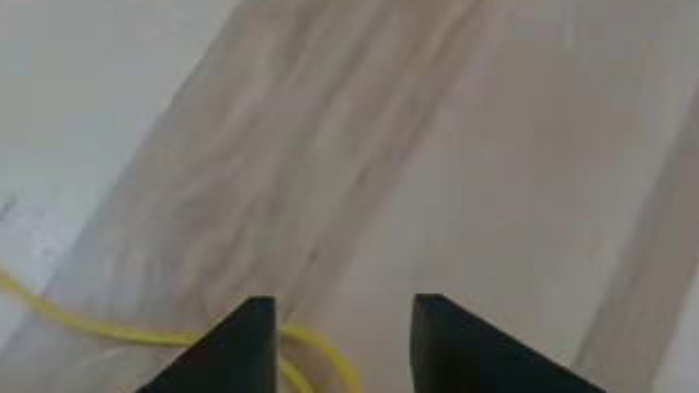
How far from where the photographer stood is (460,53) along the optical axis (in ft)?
0.499

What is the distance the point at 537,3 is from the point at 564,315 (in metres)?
0.065

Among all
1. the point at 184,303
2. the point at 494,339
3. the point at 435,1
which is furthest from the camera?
the point at 435,1

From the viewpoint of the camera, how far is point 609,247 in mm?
144

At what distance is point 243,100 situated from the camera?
0.144 meters

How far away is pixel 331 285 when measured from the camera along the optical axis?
136 mm

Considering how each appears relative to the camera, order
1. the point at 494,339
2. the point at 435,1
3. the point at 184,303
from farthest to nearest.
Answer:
1. the point at 435,1
2. the point at 184,303
3. the point at 494,339

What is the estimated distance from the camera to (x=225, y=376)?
0.076 metres

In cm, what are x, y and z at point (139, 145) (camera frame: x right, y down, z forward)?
(-4.1, -1.0, 14.0)

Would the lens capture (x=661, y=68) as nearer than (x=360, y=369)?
No

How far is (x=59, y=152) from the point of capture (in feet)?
0.451

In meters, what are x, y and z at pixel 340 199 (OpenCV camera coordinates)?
(-0.002, 0.001, 0.141)

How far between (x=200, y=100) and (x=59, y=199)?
3.3 centimetres

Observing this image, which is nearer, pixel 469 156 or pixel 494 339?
pixel 494 339

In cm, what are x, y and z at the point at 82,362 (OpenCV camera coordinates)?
(-4.8, 3.0, 12.8)

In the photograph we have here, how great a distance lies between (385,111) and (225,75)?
1.29 inches

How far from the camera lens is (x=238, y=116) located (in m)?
0.143

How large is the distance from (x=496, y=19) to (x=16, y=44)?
98 mm

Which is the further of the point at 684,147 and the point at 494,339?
the point at 684,147

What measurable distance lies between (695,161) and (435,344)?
85mm

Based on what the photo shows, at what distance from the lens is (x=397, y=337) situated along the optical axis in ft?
0.443

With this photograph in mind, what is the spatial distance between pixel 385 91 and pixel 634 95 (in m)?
0.051

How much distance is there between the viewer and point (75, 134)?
139 millimetres
